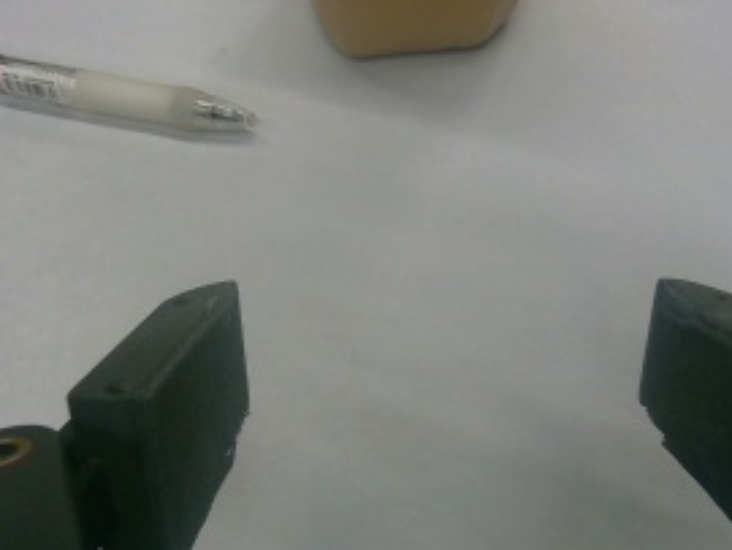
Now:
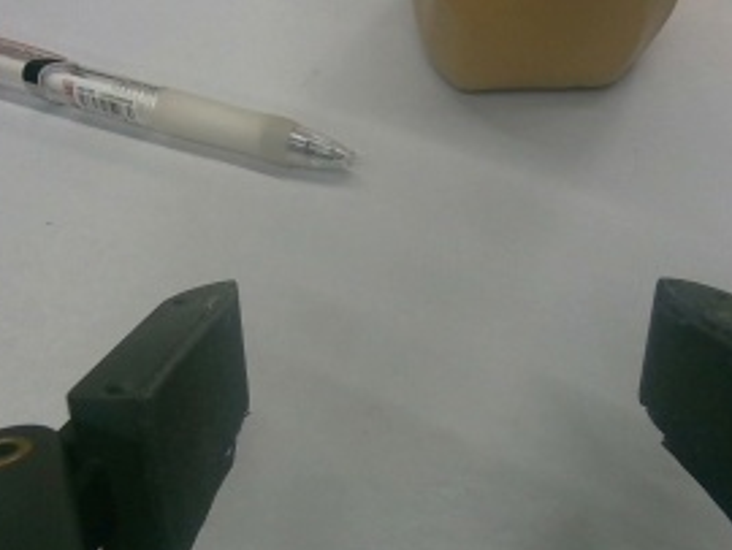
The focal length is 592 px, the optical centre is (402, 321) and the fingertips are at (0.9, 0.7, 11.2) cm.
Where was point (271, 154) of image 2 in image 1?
[181, 121]
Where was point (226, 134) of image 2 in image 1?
[140, 106]
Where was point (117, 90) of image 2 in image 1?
[39, 74]
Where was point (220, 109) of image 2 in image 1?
[133, 84]
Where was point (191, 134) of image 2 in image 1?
[109, 109]
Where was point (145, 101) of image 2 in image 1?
[65, 82]
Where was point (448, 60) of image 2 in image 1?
[338, 32]
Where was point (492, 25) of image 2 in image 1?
out of view
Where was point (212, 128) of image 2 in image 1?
[127, 102]
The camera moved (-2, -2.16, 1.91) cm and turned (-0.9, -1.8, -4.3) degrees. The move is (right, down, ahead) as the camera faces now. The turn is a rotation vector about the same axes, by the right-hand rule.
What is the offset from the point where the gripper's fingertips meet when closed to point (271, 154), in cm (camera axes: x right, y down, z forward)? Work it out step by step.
Same point in image 1: (181, 121)
Lens distortion: small
Corrected for the turn = (181, 121) rotated by (0.9, 1.8, 4.3) degrees = (217, 98)
Shift in y = 98 − 154 = -56 px
Pixels from centre = 98 − 321 = -223 px
Depth = (focal length × move down − pixels from centre × move ahead) ÷ shift = (592 × (-2.16) − (-223) × 1.91) ÷ (-56) = (-1278.72 − (-425.93)) ÷ (-56) = -852.79 ÷ (-56) = 15.2 cm
Right of the camera = (x − centre x) × depth ÷ focal length = (271 − 402) × 15.2 ÷ 592 = -3.4 cm
Down from the camera = (y − centre y) × depth ÷ focal length = (154 − 321) × 15.2 ÷ 592 = -4.3 cm
From the fingertips = (right, down, depth) − fingertips = (-3.4, -4.3, 15.2) − (0.9, 0.7, 11.2) = (-4.3, -5.0, 4.0) cm
Between the fingers? no
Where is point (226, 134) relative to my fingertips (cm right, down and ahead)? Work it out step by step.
Same point in image 1: (140, 106)
Lens distortion: small
Corrected for the turn = (140, 106) rotated by (0.9, 1.8, 4.3) degrees = (177, 80)
Shift in y = 80 − 134 = -54 px
Pixels from centre = 80 − 321 = -241 px
Depth = (focal length × move down − pixels from centre × move ahead) ÷ shift = (592 × (-2.16) − (-241) × 1.91) ÷ (-54) = (-1278.72 − (-460.31)) ÷ (-54) = -818.41 ÷ (-54) = 15.2 cm
Right of the camera = (x − centre x) × depth ÷ focal length = (226 − 402) × 15.2 ÷ 592 = -4.5 cm
Down from the camera = (y − centre y) × depth ÷ focal length = (134 − 321) × 15.2 ÷ 592 = -4.8 cm
From the fingertips = (right, down, depth) − fingertips = (-4.5, -4.8, 15.2) − (0.9, 0.7, 11.2) = (-5.4, -5.5, 4.0) cm
Between the fingers? no
